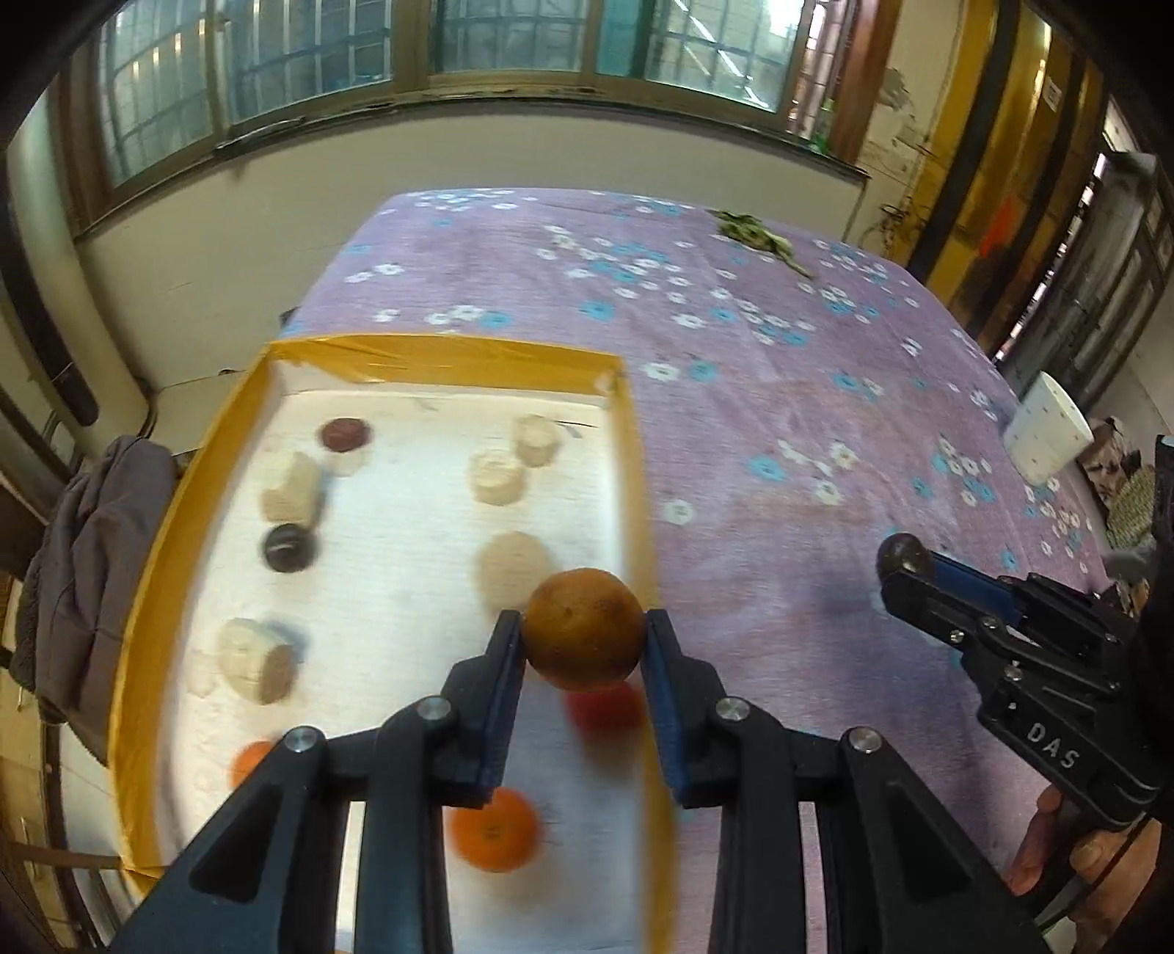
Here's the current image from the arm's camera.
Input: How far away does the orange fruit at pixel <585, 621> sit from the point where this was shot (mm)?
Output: About 103 mm
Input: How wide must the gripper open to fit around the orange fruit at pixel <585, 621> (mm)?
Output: About 30 mm
